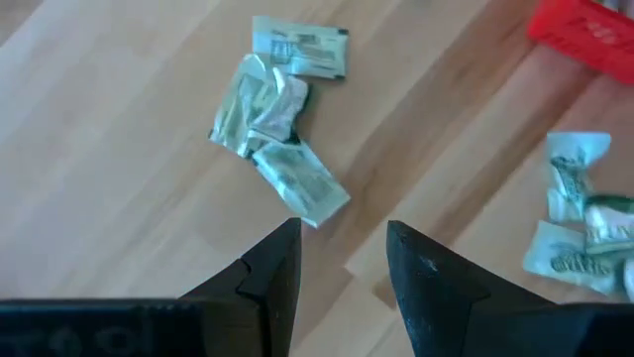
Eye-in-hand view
**Question:** In this wrist-cam shot, is the pale packet near (313, 194) on the left or the right side of the fingers?
a: right
b: left
**Answer:** b

**Question:** What left/right and up/down correction puts the red basket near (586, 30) dead ahead of the jaws?
a: right by 13.9 cm / up by 7.4 cm
b: right by 13.9 cm / down by 7.4 cm
c: left by 13.9 cm / up by 7.4 cm
d: left by 13.9 cm / down by 7.4 cm
**Answer:** a

**Question:** Is the green-labelled packet near (264, 97) at a distance of less than 6 cm from the tips of the gripper fingers?
a: Yes
b: No
**Answer:** b

**Question:** Distance the end effector must still advance to come level with the red basket?
a: 35.0 cm
b: 18.6 cm
c: 9.9 cm
d: 65.6 cm
**Answer:** c

**Question:** How much reach is still needed along the approach axis to get level with the pale packet near (313, 194)?
a: 5.3 cm
b: 9.4 cm
**Answer:** b

